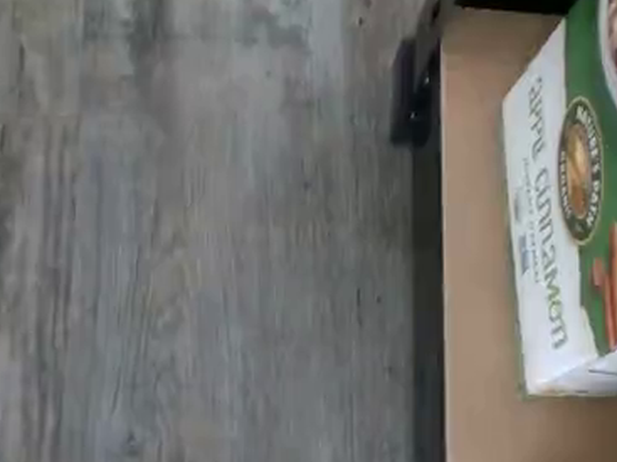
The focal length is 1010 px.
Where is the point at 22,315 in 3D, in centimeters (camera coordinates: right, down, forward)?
(-13.0, 3.9, 46.9)

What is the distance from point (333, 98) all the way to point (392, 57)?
0.129 feet

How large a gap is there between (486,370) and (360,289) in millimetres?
102

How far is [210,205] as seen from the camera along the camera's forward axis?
0.495 metres

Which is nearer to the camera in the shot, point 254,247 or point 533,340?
point 533,340

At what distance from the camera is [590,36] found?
0.333 m

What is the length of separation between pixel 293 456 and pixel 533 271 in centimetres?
14.9

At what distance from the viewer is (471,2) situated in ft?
1.491

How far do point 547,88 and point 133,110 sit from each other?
8.69 inches

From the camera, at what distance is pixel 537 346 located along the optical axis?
37.6 cm

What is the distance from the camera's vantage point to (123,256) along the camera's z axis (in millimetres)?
482

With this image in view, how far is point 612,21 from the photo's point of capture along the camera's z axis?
317mm

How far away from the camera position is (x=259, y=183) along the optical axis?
501 mm

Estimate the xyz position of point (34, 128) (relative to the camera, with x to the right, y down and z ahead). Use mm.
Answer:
(-132, -49, 501)

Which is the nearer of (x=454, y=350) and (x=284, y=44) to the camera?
(x=454, y=350)

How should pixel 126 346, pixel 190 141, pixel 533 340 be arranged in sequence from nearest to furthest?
pixel 533 340
pixel 126 346
pixel 190 141

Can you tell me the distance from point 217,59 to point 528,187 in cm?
20.0

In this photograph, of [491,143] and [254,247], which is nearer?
[491,143]

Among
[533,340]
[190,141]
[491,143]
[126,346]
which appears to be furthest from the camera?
[190,141]

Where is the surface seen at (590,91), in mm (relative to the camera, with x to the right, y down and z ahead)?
(92, -45, 331)

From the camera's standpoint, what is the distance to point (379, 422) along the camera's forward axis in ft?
1.527

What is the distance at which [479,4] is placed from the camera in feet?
1.492

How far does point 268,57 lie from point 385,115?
6.6cm
